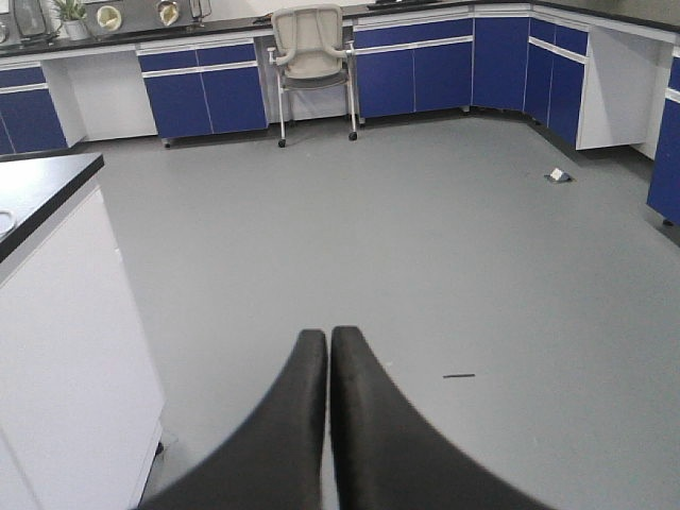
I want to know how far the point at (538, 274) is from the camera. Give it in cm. 190.4 cm
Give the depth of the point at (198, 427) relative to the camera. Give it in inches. 56.0 in
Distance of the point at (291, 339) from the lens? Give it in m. 1.719 m
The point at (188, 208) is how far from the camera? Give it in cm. 279.4 cm
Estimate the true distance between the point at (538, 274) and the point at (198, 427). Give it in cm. 126.8 cm
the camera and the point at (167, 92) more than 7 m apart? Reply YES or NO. NO
